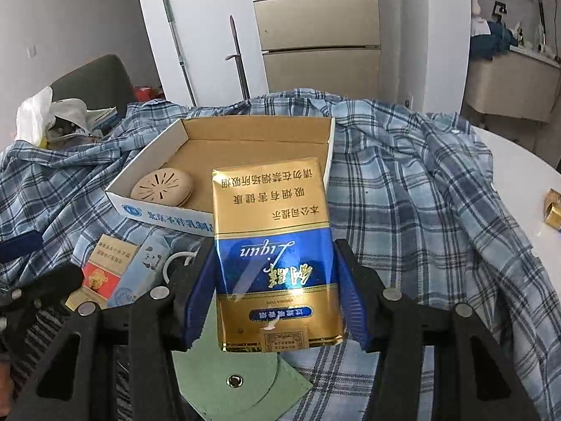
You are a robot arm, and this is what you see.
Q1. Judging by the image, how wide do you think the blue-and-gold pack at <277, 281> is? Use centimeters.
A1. 4.9 cm

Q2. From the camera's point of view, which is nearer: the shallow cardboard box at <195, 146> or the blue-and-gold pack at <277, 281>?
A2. the blue-and-gold pack

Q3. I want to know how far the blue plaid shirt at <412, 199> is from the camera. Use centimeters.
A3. 24.6 cm

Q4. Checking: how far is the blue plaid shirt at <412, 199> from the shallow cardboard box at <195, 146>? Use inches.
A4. 12.4 in

